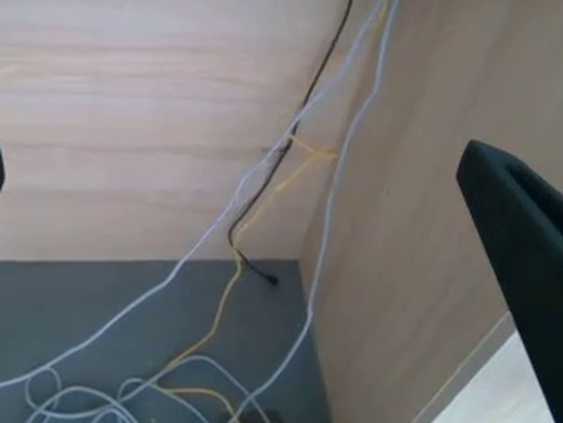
camera depth of the spot at pixel (320, 158) ... 1.079m
closer to viewer the spot at pixel (147, 211) vs the spot at pixel (46, 140) ... The spot at pixel (46, 140)
direct distance the spot at pixel (333, 279)–the spot at pixel (141, 169) ... 0.374m
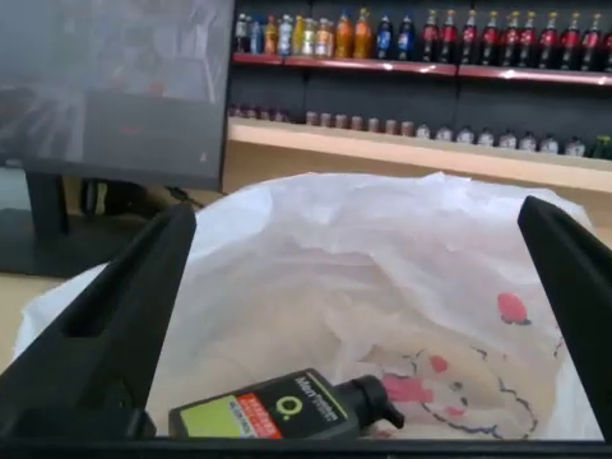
camera depth of the spot at pixel (186, 163) ... 0.487m
closer to viewer the spot at pixel (250, 130) vs the spot at pixel (403, 249) ... The spot at pixel (403, 249)
direct distance the spot at pixel (186, 163)–the spot at pixel (250, 130) ... 0.082m
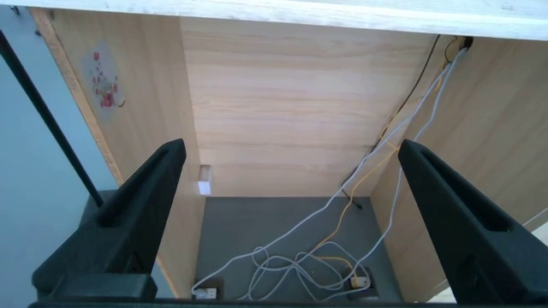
camera depth of the spot at pixel (205, 167) ... 1.036m
closer to viewer the spot at pixel (260, 70) vs the spot at pixel (495, 32) ... The spot at pixel (495, 32)
direct distance the spot at pixel (524, 124)–the spot at pixel (127, 61) ... 0.749m
